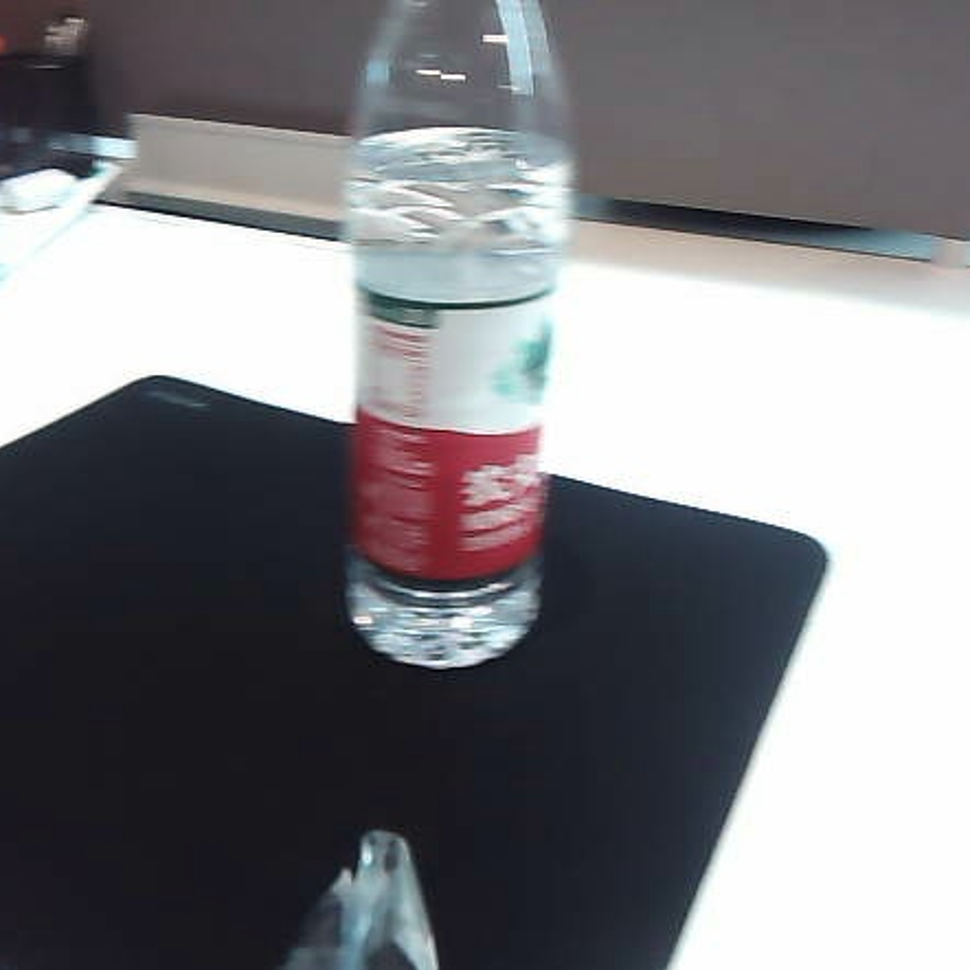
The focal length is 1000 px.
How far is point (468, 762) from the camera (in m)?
0.296
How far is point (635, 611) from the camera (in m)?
0.359
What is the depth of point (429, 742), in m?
0.303
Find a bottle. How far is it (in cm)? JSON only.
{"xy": [461, 154], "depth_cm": 25.7}
